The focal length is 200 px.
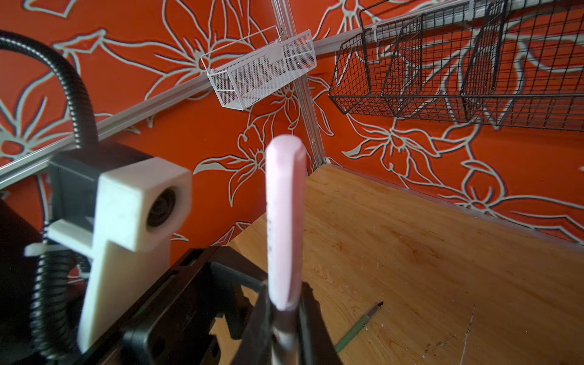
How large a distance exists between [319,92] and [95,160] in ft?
2.270

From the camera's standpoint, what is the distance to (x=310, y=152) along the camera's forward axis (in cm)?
83.7

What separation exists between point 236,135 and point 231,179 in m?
0.135

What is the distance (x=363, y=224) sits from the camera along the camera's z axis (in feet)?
1.790

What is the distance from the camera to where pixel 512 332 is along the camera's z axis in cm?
30.9

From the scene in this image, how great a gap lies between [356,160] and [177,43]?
61.1 centimetres

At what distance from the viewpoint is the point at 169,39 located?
1.588 ft

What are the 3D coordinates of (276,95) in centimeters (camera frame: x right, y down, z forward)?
(-2.9, -25.5, 68.9)

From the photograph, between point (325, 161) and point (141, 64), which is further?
point (325, 161)

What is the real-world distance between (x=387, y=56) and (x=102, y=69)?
0.618 meters

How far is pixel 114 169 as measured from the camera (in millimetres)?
78

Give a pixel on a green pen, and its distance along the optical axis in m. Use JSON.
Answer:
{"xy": [358, 328], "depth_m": 0.371}

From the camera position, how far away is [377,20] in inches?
17.22

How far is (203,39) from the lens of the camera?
0.524 m

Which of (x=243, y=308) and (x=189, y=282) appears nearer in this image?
(x=189, y=282)

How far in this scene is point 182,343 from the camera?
11.6cm

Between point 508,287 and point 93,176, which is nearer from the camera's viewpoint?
point 93,176

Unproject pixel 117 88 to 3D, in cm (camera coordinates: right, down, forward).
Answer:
(-37.2, -18.2, 45.2)
